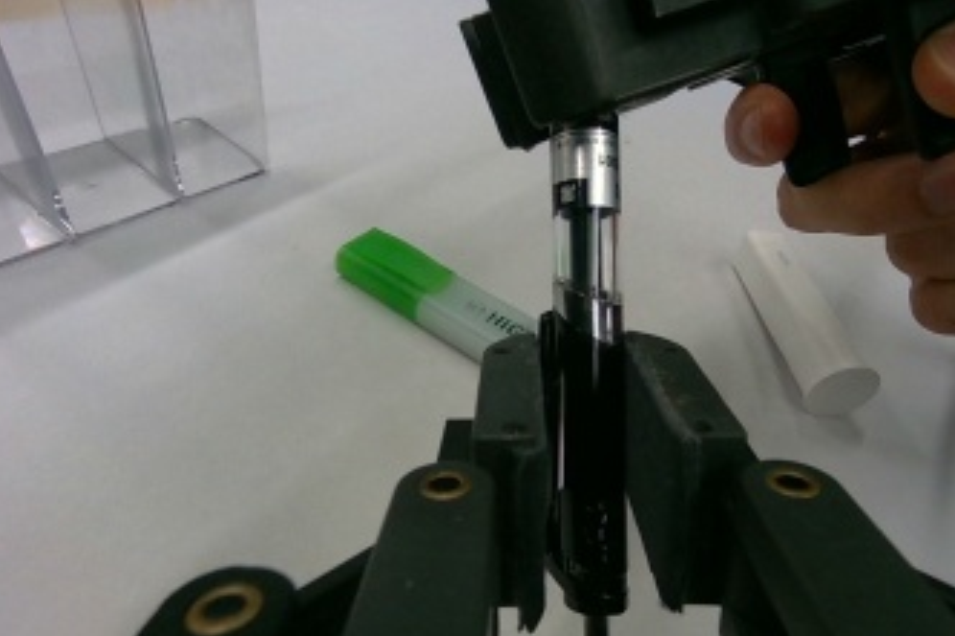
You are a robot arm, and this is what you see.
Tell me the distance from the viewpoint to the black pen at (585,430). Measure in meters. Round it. Close to 0.09 meters.
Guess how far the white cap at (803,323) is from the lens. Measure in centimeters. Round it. Approximately 24 centimeters.
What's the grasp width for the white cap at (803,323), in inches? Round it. About 1 inch across.
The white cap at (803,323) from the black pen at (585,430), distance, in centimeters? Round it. My estimate is 18 centimeters.
